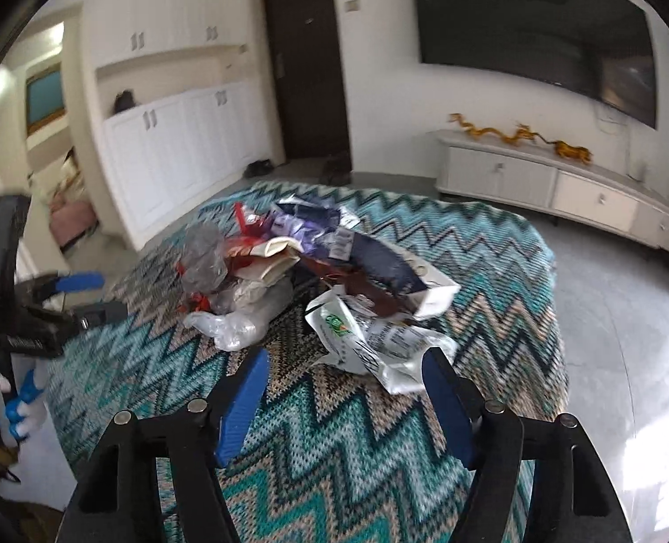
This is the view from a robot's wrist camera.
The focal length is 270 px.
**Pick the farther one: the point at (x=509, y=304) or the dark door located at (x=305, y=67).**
The dark door located at (x=305, y=67).

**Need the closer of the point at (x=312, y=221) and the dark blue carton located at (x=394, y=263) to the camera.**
The dark blue carton located at (x=394, y=263).

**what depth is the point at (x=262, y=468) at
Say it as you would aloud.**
Fifteen centimetres.

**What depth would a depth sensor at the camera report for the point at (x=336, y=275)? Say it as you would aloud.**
Twenty centimetres.

